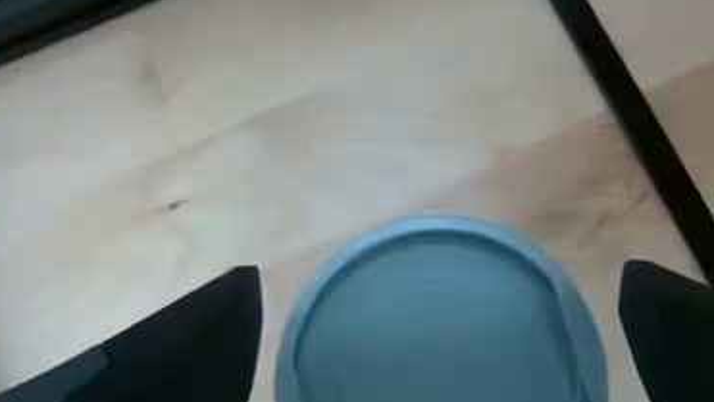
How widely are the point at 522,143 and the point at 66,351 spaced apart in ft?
0.487

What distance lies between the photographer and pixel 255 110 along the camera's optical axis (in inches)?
7.73

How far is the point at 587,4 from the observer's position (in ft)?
0.648

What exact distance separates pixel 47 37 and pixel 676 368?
0.201m

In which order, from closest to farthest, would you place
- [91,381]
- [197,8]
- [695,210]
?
[91,381] < [695,210] < [197,8]

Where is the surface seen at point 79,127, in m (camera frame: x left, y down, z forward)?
(0.087, -0.023, 0.198)

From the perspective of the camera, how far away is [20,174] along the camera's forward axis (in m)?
0.196

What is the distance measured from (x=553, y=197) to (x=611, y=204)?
0.057 ft

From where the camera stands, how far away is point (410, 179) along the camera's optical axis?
189mm

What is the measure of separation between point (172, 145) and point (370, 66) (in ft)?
0.219

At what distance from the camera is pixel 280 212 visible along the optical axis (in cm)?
19.0

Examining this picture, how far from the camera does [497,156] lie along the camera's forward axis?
189 mm

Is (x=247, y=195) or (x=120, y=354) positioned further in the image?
(x=247, y=195)

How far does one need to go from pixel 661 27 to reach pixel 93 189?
0.186 m

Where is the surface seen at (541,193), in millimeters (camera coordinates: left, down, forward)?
(-56, -2, 186)

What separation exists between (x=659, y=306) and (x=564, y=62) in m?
0.120

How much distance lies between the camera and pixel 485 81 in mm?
194

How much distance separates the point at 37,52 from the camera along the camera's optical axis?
204 mm

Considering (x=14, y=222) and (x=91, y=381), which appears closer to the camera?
(x=91, y=381)

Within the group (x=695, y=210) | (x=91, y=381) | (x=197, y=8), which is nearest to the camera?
(x=91, y=381)

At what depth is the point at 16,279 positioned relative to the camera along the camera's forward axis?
190 mm

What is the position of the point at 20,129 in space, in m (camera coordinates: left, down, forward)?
(0.106, -0.023, 0.199)

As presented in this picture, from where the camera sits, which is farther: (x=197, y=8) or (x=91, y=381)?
(x=197, y=8)
